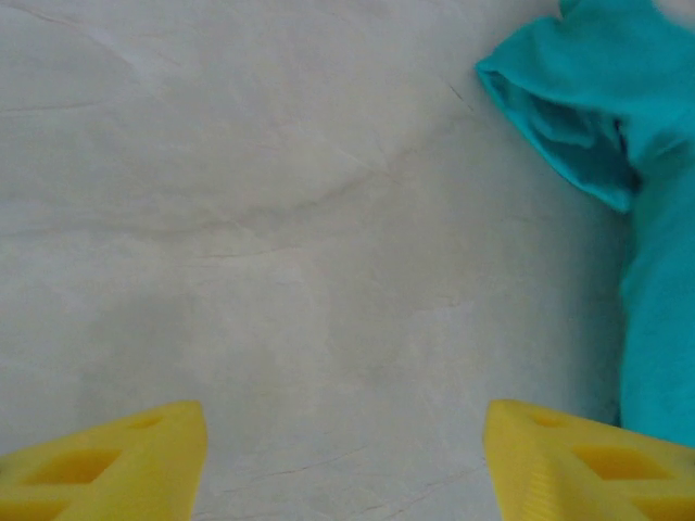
Compared with the jaws, the teal cloth at x=594, y=84 is off to the right.
Along the tool axis, the teal cloth at x=594, y=84 sits beyond the tool tip by 6 inches.
